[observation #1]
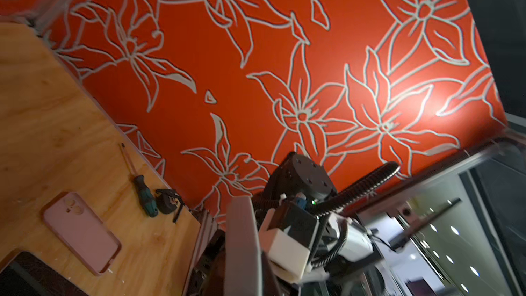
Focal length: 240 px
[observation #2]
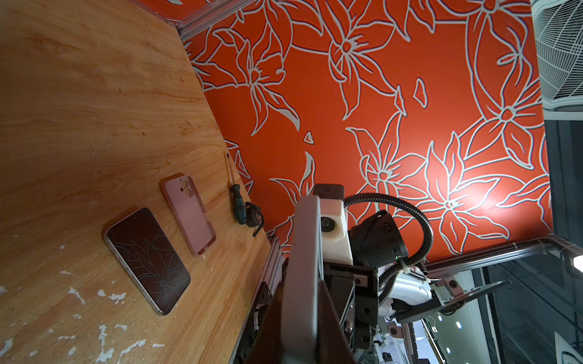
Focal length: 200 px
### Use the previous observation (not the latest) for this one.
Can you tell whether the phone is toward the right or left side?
left

